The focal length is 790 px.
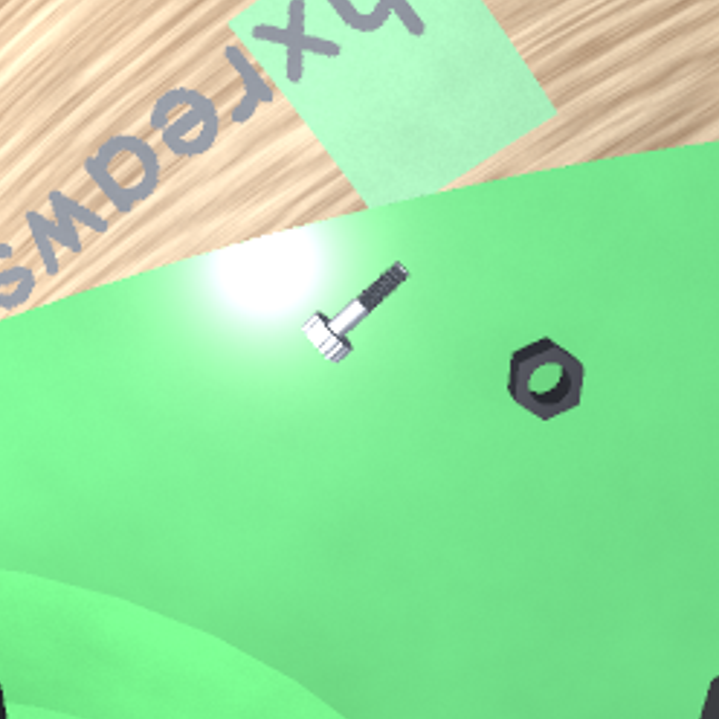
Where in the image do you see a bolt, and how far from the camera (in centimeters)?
(349,314), 14.0 centimeters

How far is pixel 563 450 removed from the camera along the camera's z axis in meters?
0.157

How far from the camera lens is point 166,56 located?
131 mm

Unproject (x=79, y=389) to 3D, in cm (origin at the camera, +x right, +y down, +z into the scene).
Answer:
(-5.5, 0.5, 15.0)

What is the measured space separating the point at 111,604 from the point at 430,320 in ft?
0.275

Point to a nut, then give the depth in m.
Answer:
(558, 392), 0.150 m

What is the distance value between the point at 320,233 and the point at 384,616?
0.277 feet

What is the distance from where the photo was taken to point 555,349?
0.143 meters

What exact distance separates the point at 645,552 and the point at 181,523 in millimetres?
102

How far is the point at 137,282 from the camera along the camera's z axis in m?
0.144

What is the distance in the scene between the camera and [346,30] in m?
0.131

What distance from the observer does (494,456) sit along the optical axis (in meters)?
0.157

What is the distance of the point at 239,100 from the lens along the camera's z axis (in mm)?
134

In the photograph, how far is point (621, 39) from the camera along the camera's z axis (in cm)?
13.3

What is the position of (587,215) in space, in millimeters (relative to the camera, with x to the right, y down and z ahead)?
(42, -27, 143)
